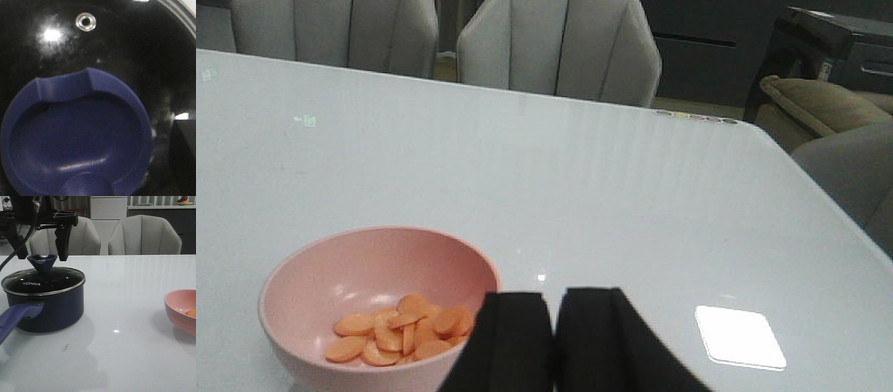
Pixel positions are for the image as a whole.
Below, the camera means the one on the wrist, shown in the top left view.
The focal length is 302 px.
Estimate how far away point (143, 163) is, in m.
0.120
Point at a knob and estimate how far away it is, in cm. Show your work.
Position in the image: (78, 143)
Endpoints: (1, 157), (150, 128)
Size in pixels = sqrt((150 - 1)**2 + (157 - 128)**2) = 152 px
Physical size ~ 5.9 cm
Depth = focal length * physical size / size in pixels = 302 * 5.9 / 152 = 11.7 cm
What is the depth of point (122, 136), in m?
0.121
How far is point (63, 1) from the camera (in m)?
0.178
